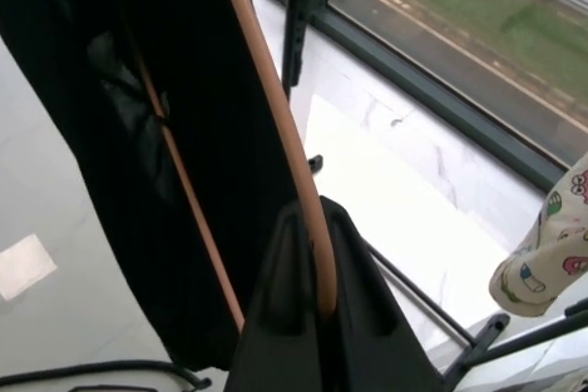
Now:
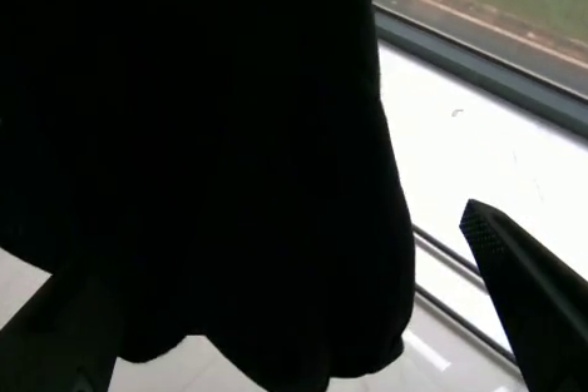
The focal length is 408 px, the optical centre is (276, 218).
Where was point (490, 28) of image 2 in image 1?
[463, 52]
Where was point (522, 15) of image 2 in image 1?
[491, 45]
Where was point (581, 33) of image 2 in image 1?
[539, 69]
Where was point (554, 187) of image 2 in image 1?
[496, 206]
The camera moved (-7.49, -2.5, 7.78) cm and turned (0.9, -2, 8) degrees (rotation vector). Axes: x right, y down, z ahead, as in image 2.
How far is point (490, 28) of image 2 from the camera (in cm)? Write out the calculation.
Same point in image 1: (463, 52)
Lens distortion: small
Without the rotation = (463, 52) rotated by (-0.9, 2, -8) degrees = (454, 31)
Disparity in x = 454 - 490 = -36 px
Pixels from centre = 454 - 276 = 178 px
Depth = (focal length × move right - pixels from centre × move ahead) / disparity = (408 × (-7.49) - 178 × 7.78) / (-36) = (-3055.92 - 1384.84) / (-36) = -4440.76 / (-36) = 123.4 cm
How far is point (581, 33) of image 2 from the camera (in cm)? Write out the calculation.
Same point in image 1: (539, 69)
Lens distortion: small
Without the rotation = (539, 69) rotated by (-0.9, 2, -8) degrees = (534, 36)
Disparity in x = 534 - 581 = -47 px
Pixels from centre = 534 - 276 = 258 px
Depth = (focal length × move right - pixels from centre × move ahead) / disparity = (408 × (-7.49) - 258 × 7.78) / (-47) = (-3055.92 - 2007.24) / (-47) = -5063.16 / (-47) = 107.7 cm
